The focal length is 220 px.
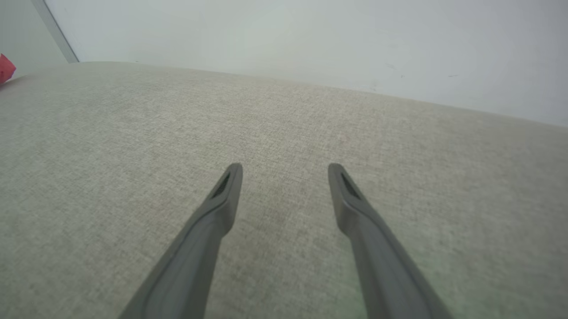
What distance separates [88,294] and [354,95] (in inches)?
9.42

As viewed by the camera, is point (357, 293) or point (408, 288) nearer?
point (408, 288)

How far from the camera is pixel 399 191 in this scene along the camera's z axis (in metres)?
0.12

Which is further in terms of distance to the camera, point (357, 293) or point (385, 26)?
point (385, 26)

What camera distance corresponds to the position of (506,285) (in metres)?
0.08

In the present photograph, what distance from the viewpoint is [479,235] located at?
0.323 ft

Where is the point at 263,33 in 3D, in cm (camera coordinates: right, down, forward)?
(-3.8, -23.9, 41.3)

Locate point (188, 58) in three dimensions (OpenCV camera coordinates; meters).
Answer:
(-0.229, -0.241, 0.523)

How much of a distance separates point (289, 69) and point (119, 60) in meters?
0.57

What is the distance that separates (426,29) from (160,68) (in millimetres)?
394

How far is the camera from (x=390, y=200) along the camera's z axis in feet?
0.38

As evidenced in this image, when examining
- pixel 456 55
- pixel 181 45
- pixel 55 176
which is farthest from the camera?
pixel 181 45

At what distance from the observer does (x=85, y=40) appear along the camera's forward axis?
66.2 centimetres

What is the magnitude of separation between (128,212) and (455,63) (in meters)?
0.43

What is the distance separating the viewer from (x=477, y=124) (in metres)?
0.18

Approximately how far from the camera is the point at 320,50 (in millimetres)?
390

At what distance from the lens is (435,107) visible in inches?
8.12

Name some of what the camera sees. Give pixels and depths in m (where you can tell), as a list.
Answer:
- garment (5, 71)
- pale wall (310, 39): 0.385 m
